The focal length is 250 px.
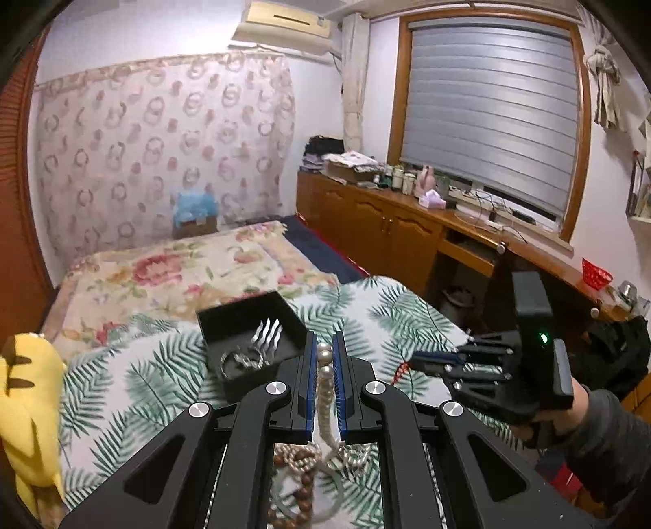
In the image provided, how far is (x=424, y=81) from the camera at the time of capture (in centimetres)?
140.3

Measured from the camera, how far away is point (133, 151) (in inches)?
50.55

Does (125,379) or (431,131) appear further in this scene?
(431,131)

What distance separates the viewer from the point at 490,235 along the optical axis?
1.113 m

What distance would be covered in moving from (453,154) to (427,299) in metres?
1.061

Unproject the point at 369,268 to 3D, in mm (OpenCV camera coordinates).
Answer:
(319, -62, 1791)

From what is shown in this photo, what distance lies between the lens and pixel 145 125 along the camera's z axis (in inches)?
49.11

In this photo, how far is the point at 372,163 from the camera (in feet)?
5.654

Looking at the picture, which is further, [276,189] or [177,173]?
[276,189]

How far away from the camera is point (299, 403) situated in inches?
3.00

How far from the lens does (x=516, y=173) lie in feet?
3.719

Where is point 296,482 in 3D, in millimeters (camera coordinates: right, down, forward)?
(-30, 209, 191)

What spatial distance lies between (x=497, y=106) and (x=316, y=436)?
190.8 cm

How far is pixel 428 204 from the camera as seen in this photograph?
136.6 centimetres

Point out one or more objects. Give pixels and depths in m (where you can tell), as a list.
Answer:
- pearl necklace (326, 383)
- yellow plush toy (29, 399)
- wooden cabinet (407, 228): 1.438 m
- box (252, 330): 0.371 m

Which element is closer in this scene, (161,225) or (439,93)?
(439,93)

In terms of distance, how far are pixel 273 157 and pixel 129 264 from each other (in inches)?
59.57

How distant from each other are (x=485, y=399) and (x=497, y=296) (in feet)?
2.654
